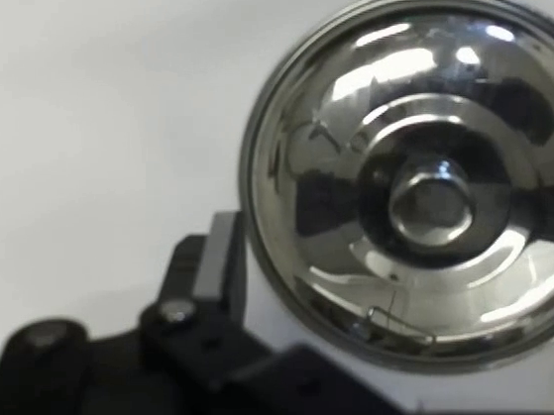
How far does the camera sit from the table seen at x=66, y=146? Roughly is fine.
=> Around 0.20 m.
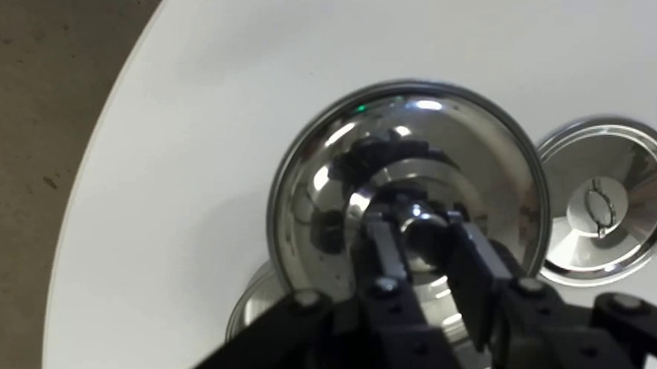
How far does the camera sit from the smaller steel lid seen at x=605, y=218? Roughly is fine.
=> Around 0.32 m.
